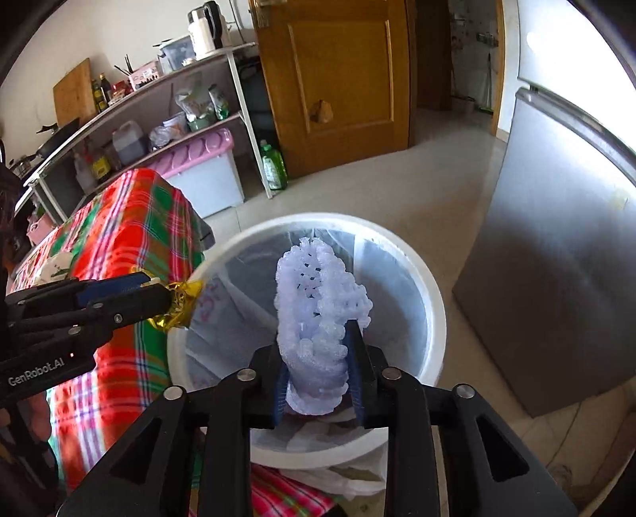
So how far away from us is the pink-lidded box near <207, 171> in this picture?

It's roughly 92.4 centimeters from the lens.

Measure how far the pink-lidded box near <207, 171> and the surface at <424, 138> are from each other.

The distance is about 142.2 centimeters.

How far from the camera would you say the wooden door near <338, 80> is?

Roughly 89.9 centimeters from the viewpoint.

